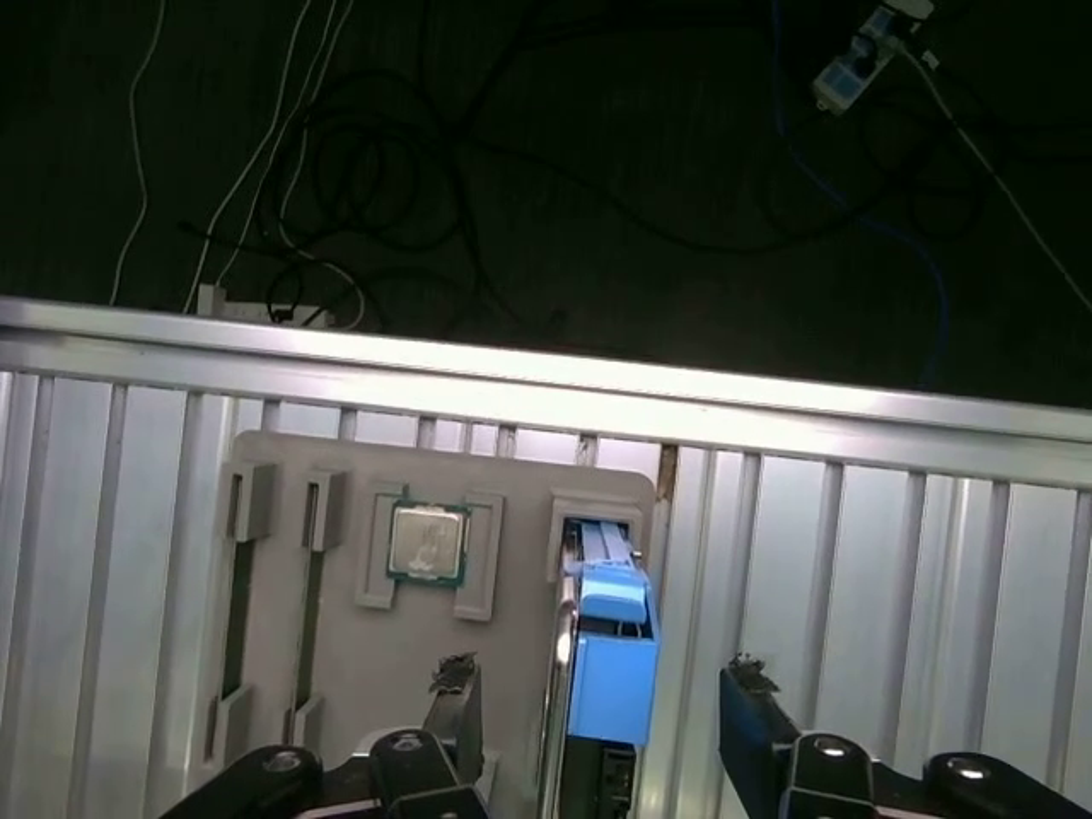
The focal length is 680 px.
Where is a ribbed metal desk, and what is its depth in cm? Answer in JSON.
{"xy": [888, 565], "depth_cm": 32.4}
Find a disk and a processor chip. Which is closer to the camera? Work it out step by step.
Disk: at (609, 656), depth ≈ 17.2 cm
Processor chip: at (429, 543), depth ≈ 31.3 cm
Compare the depths: 17.2 < 31.3
Closer to the camera: disk
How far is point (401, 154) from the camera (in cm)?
117.2
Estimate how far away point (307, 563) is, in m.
0.313
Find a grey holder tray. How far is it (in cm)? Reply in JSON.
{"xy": [514, 470], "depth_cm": 32.4}
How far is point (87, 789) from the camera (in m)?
0.339
